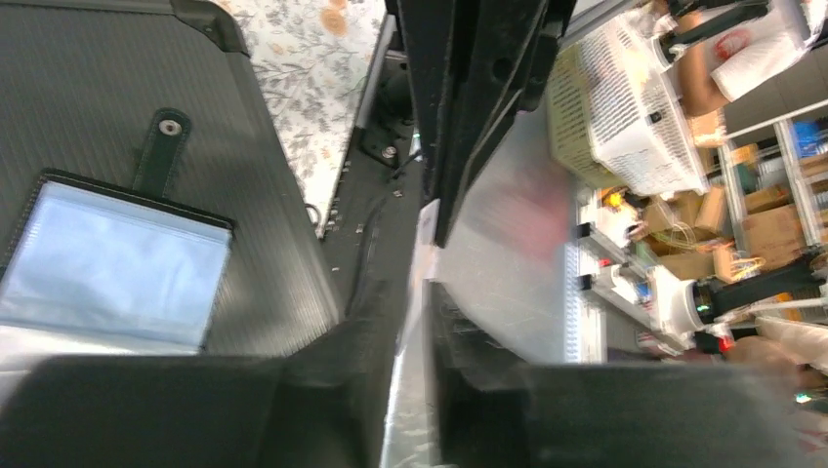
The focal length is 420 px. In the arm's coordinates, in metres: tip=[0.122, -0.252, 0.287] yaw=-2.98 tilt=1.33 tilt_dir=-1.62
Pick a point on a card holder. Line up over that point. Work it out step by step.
Card holder: at (116, 253)
Going straight down, the gripper lands at: (248, 341)
Offset right in the image ≈ -0.082 m
Offset up in the image ≈ 0.040 m
Image right, in the arm's axes = (cos(yaw), sin(yaw)) = (cos(-2.98), sin(-2.98)) = (-0.987, -0.161)
Image up, in the arm's axes = (-sin(yaw), cos(yaw)) = (0.161, -0.987)
Move = offset right × image right + offset up × image up = -0.082 × (-0.987, -0.161) + 0.040 × (0.161, -0.987) = (0.087, -0.026) m
Target = tip + move = (0.122, -0.252) + (0.087, -0.026) = (0.209, -0.278) m
Length of the move = √(0.087² + (-0.026)²) = 0.091 m
Lined up before the move (within 0.02 m)? 0.091 ≥ 0.02, so no
